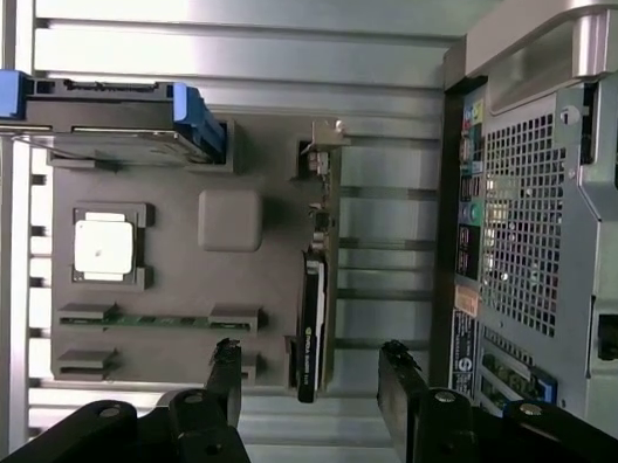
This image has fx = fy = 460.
**Which one is farther, camera-wise: the surface at (215, 209) or the surface at (226, 316)?**
The surface at (226, 316).

**Where in the image can you see a narrow black strip? If something is missing from the image, reply 'n/a'.**
(314, 312)

